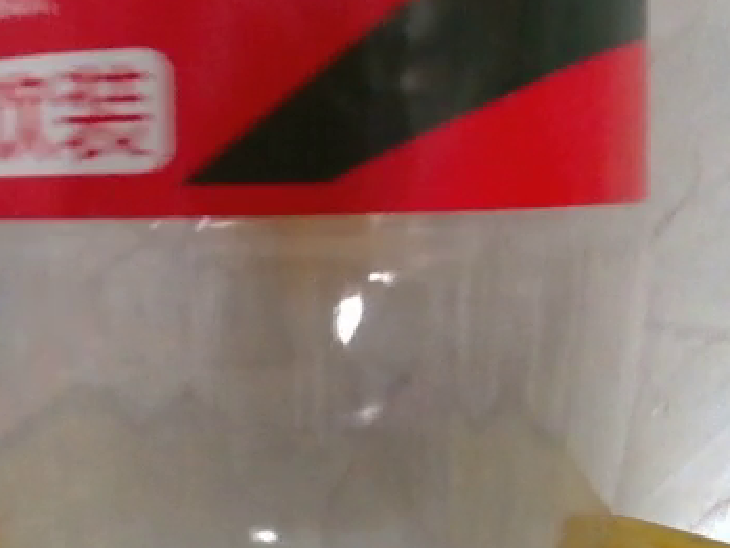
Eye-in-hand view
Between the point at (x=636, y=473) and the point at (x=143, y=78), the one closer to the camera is the point at (x=143, y=78).
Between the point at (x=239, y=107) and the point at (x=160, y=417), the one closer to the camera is the point at (x=239, y=107).
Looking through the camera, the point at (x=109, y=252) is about 115 millimeters away.
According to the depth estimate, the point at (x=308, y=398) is 114 millimeters from the camera.
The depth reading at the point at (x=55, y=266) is 116 millimeters.
